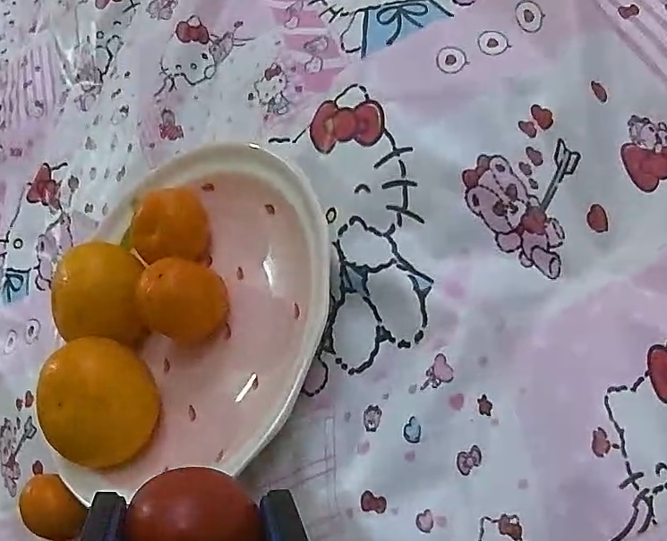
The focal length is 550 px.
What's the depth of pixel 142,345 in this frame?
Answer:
About 290 mm.
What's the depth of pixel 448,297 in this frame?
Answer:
About 203 mm.
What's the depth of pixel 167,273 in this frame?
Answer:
About 248 mm.
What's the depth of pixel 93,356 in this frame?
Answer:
About 239 mm.
